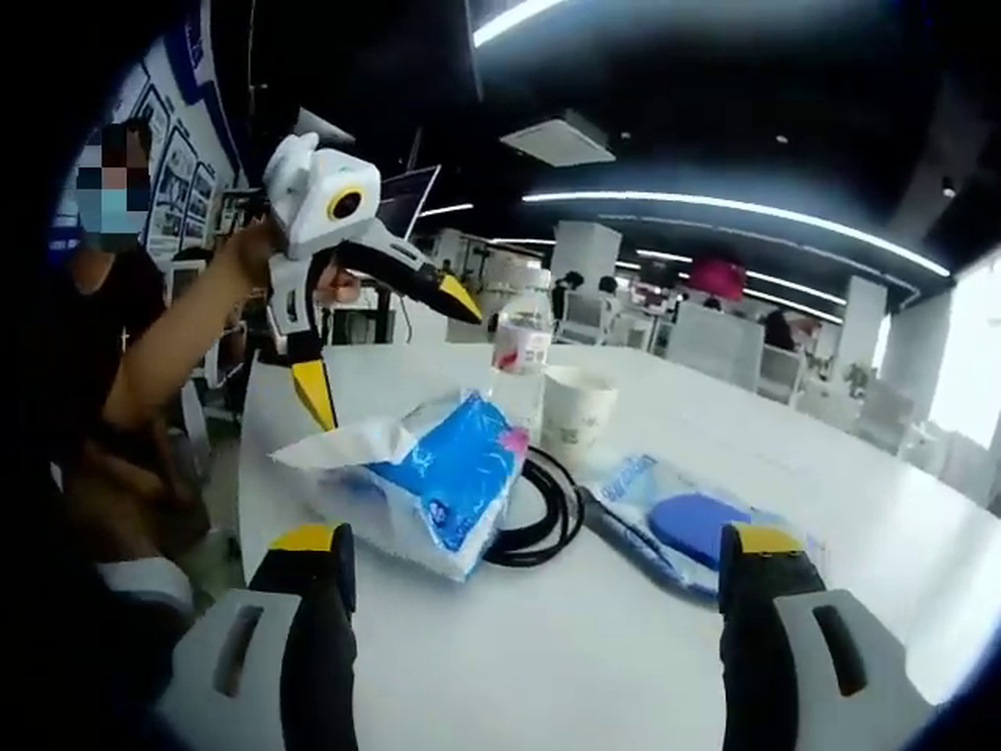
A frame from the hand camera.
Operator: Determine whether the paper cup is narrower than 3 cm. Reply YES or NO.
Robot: NO
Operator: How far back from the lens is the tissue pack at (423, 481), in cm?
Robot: 15.9 cm
